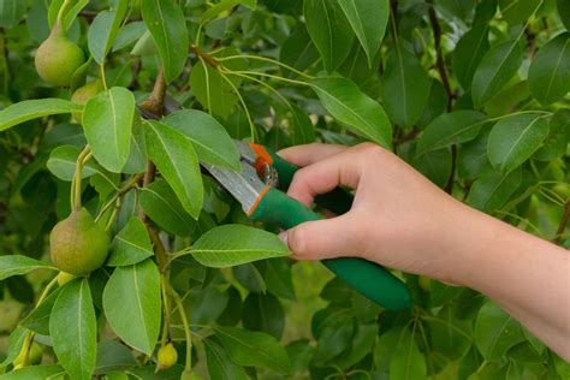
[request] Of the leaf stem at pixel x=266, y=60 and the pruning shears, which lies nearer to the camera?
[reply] pruning shears
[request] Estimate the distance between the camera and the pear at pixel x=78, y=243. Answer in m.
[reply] 0.713
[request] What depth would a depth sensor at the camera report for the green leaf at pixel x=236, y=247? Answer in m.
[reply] 0.727
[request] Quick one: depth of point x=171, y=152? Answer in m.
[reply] 0.692
